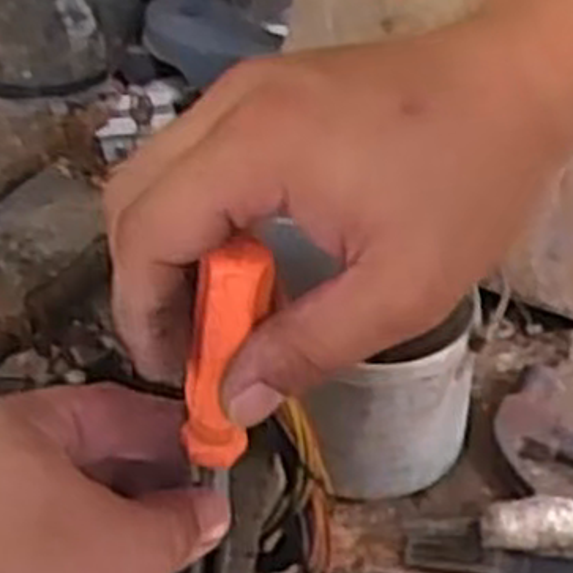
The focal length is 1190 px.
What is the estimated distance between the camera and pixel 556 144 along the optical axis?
295 mm

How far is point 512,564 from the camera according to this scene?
86.6 cm

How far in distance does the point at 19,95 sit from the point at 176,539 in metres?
1.115

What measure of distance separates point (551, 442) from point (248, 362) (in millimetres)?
666

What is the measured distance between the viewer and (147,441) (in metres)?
0.351

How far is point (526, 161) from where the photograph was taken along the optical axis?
292mm

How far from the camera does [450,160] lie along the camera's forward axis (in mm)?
287

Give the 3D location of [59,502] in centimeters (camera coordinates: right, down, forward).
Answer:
(-5.3, 5.0, 28.3)

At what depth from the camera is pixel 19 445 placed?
29.8 centimetres

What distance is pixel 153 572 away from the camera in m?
0.298

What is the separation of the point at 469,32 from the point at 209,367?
112 millimetres

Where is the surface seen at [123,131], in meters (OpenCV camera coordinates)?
(-0.169, -0.161, 1.231)

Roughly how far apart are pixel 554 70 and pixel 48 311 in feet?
1.003

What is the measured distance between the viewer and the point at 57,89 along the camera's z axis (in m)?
1.366

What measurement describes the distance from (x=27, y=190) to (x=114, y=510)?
33.4 cm

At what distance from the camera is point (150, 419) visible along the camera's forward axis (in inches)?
13.69

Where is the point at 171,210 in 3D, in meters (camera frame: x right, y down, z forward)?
(-0.028, -0.019, 0.288)

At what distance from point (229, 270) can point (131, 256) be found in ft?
0.083
